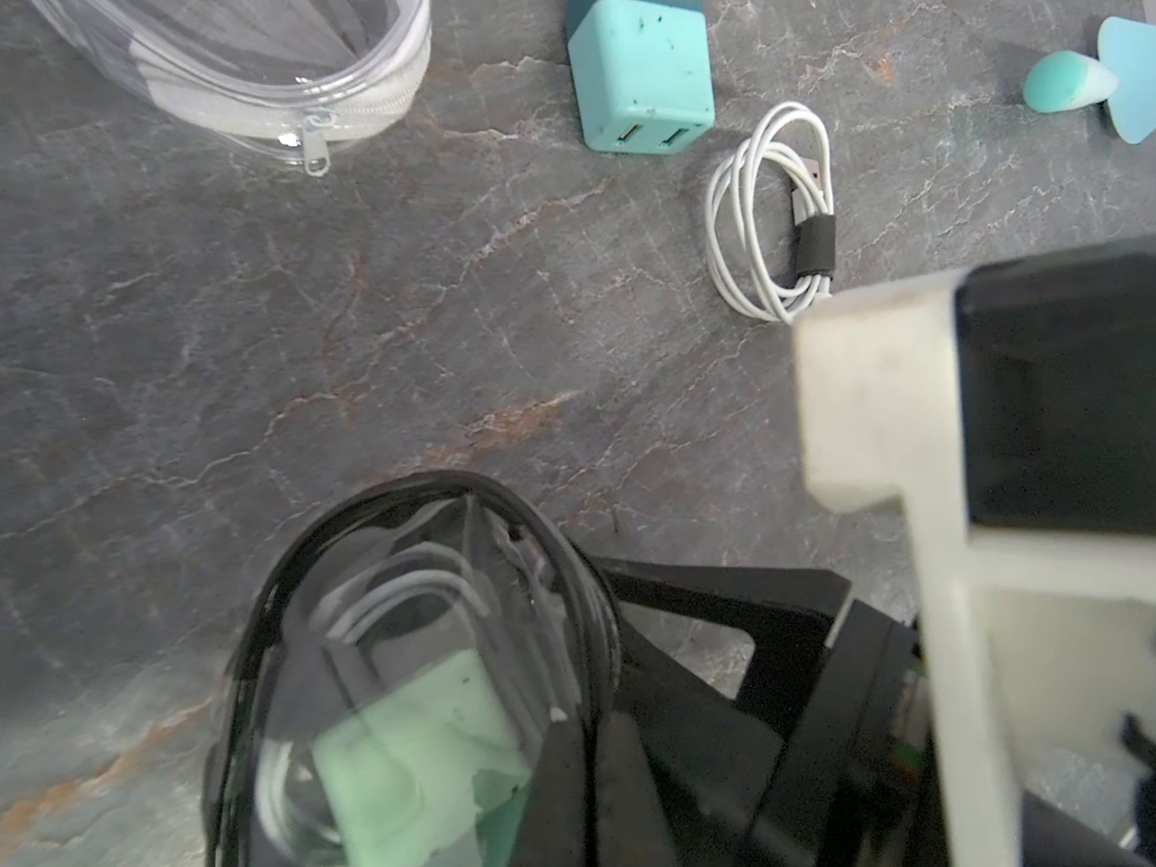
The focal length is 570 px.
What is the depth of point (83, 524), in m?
0.130
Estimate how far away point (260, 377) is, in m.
0.148
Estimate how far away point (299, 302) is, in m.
0.152
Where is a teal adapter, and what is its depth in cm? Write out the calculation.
Position in the image: (638, 29)
Opposite edges: (568, 52), (706, 38)
Span in the image = √((706 - 568)² + (52 - 38)²) = 139 px
Real span ≈ 4.4 cm
Distance from the camera = focal length × real span / span in the image = 570 × 4.4 / 139 = 18.0 cm
